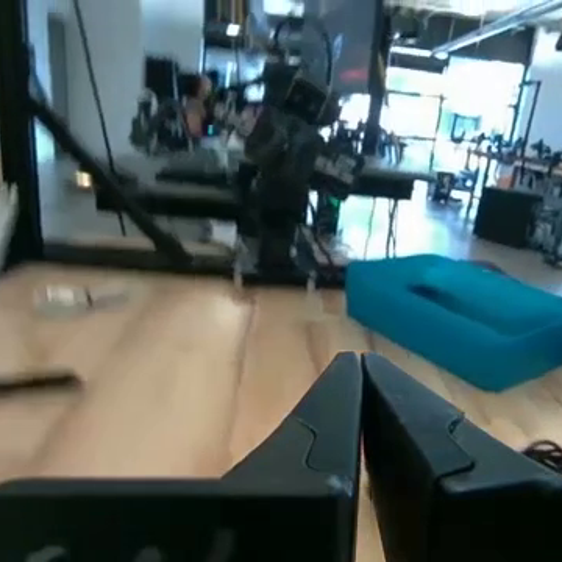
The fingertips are 20 cm off the work surface.
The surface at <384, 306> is 4 cm above the work surface.
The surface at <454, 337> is 4 cm above the work surface.
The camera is 25 cm above the work surface.
